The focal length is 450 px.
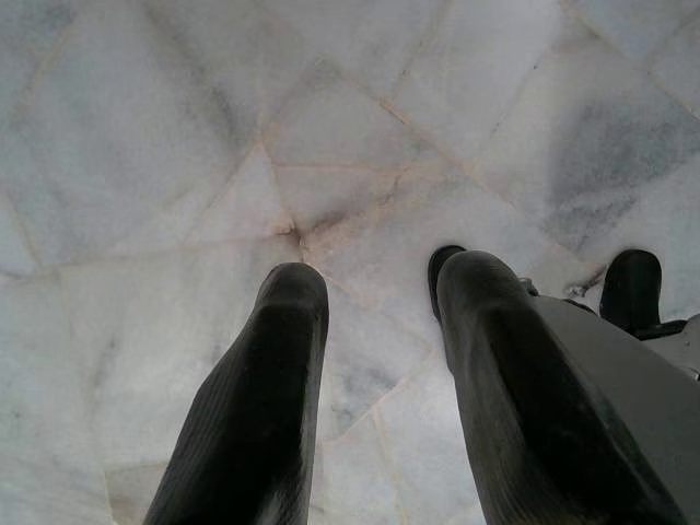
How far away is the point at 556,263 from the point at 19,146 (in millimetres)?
795

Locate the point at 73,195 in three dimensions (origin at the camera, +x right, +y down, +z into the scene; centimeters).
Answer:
(-41.2, -10.3, 65.2)

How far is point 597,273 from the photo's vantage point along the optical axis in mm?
625

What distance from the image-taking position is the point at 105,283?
2.185ft

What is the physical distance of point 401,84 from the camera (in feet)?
1.998

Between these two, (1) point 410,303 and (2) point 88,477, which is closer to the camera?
(1) point 410,303

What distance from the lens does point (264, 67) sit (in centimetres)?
61.5

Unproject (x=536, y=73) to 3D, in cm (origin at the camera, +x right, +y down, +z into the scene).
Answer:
(25.0, -26.1, 60.2)

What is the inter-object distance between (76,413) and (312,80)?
0.628 meters

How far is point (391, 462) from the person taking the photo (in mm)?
668

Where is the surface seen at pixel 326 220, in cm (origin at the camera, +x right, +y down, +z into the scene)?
(-3.8, -6.3, 63.2)

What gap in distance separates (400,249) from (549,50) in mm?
337

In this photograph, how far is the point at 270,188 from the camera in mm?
632

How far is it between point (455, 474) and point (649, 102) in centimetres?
59.5

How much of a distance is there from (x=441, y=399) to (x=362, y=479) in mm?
173

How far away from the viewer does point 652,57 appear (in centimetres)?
59.6

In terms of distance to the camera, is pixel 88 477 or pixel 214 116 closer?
pixel 214 116

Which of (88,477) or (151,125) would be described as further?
(88,477)

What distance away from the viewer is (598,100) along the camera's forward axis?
1.977ft

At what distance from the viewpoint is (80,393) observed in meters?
0.694

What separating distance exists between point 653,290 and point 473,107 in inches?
13.80
